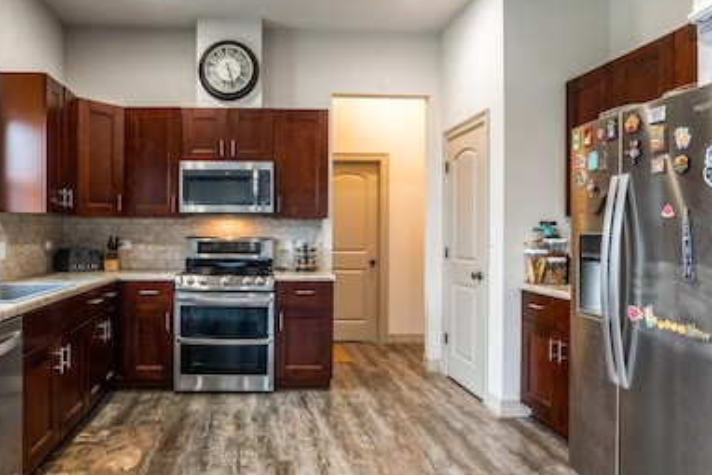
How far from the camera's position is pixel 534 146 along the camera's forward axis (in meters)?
4.00

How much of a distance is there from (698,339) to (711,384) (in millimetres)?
152

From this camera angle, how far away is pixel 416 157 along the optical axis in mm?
6437

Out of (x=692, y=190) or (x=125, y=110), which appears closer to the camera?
(x=692, y=190)

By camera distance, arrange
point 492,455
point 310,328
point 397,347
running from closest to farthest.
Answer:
point 492,455 < point 310,328 < point 397,347

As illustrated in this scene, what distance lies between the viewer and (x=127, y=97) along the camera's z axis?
4690mm

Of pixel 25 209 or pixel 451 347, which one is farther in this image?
pixel 451 347

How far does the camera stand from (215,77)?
4.58 metres

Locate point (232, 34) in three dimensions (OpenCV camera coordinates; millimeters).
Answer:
(-1058, -1709, 4610)

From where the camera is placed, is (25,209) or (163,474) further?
(25,209)

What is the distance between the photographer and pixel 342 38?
5051 millimetres

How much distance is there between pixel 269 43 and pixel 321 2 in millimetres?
750

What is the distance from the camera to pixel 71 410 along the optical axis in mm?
3014

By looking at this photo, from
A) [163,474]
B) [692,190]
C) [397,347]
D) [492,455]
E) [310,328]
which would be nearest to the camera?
[692,190]

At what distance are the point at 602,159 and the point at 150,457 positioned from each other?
268 cm

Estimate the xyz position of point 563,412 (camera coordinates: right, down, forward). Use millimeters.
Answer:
(1171, 1017, 3479)

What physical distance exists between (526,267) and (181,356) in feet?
8.30

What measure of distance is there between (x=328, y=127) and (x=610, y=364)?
2.92 metres

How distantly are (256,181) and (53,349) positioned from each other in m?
2.18

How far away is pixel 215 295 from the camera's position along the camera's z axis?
4098mm

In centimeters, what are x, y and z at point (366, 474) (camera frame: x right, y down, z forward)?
(3, 120, 288)

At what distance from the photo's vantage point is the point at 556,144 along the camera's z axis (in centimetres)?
404

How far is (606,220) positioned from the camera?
8.20ft
